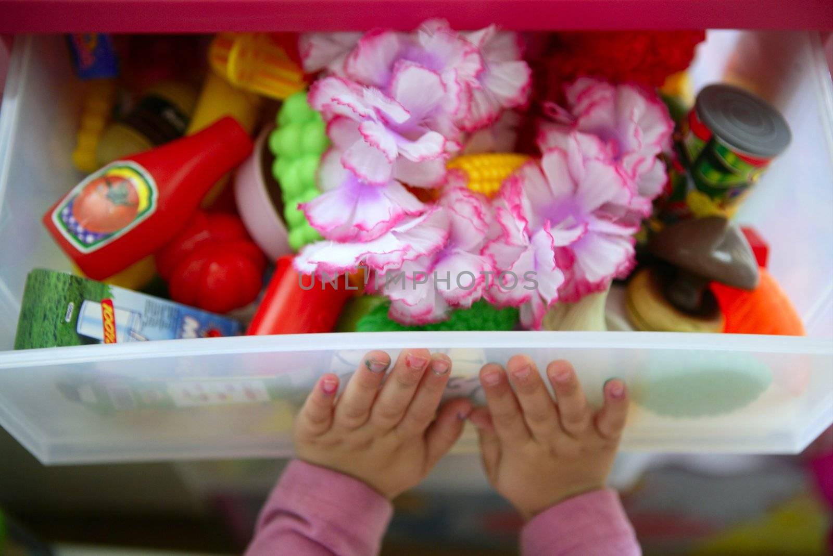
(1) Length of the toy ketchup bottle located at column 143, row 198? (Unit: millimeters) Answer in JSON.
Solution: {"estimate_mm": 106}
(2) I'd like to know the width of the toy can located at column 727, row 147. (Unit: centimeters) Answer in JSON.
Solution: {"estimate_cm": 4.7}
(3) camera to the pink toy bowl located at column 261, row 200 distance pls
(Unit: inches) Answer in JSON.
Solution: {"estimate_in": 20.4}
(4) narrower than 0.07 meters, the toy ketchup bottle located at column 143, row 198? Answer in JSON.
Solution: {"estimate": true}
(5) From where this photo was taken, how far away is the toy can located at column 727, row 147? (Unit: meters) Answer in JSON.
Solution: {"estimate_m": 0.485}
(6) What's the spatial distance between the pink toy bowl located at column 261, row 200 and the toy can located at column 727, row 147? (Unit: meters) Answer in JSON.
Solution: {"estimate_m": 0.231}
